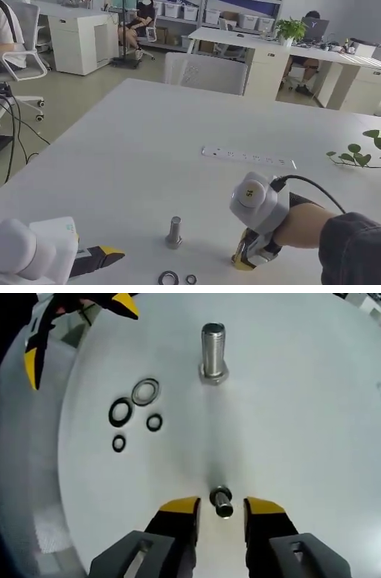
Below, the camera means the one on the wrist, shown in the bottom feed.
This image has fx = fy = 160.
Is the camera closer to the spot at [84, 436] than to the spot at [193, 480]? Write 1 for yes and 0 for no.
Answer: 0
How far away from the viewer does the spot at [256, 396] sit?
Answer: approximately 6.0 inches
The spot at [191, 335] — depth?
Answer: approximately 7.3 inches
